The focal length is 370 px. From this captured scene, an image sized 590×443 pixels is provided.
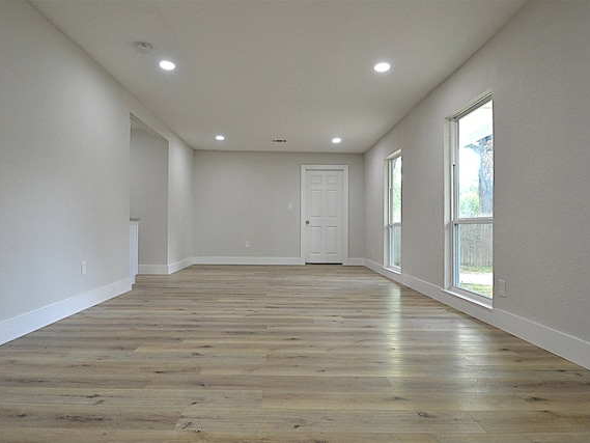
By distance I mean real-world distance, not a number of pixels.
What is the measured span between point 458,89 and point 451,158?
2.20ft

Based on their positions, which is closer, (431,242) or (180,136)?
(431,242)

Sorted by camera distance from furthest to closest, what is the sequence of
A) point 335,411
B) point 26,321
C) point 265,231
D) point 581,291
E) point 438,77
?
point 265,231
point 438,77
point 26,321
point 581,291
point 335,411

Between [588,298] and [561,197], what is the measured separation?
590mm

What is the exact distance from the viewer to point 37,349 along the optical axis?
226 cm

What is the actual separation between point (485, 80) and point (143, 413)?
333 centimetres

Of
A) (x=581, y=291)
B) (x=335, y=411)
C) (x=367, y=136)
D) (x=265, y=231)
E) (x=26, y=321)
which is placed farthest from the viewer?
(x=265, y=231)

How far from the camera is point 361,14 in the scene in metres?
2.68

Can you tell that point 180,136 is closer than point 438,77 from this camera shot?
No

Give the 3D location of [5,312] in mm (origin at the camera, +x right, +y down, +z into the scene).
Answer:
(-1874, 591, 2407)

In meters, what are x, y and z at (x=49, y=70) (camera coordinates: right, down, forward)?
(-1.89, -1.16, 2.86)

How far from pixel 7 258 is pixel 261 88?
2.87 m

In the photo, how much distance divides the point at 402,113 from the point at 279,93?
1.80 m

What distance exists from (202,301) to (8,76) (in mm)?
2422

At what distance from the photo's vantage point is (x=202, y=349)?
2.26 m

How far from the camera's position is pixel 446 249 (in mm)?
3793

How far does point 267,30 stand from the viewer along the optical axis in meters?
2.92

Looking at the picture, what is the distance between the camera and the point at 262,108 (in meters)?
4.86

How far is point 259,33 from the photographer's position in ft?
9.74

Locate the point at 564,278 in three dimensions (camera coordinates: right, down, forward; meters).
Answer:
(1.57, 0.33, 2.16)

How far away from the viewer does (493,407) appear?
1.53m

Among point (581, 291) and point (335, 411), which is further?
point (581, 291)

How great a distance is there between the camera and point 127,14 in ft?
8.92
